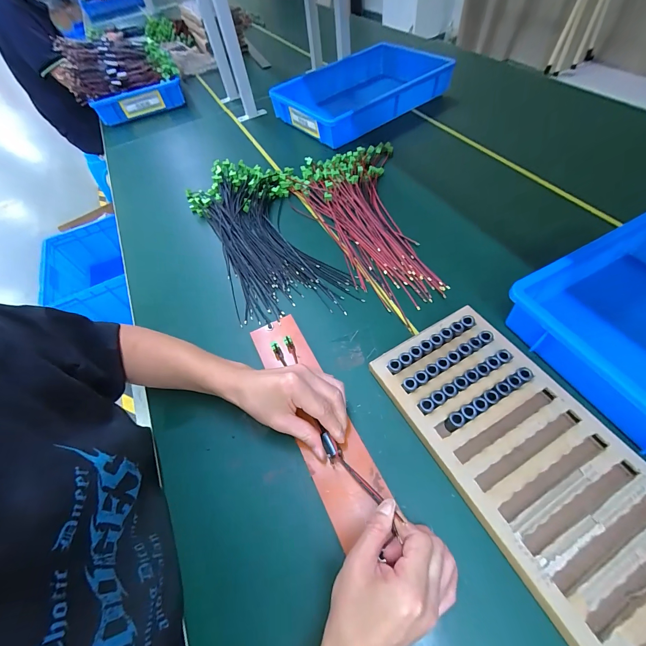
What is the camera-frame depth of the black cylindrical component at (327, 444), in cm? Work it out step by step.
Edges: (323, 432), (334, 457)
Actual size parallel to the image plane ≈ 3.2 cm
Size in the image = √((334 - 323)² + (457 - 432)²) = 27 px
Focal length ≈ 310 px
Distance from the camera = focal length × actual size / size in the image = 310 × 3.2 / 27 = 36.7 cm
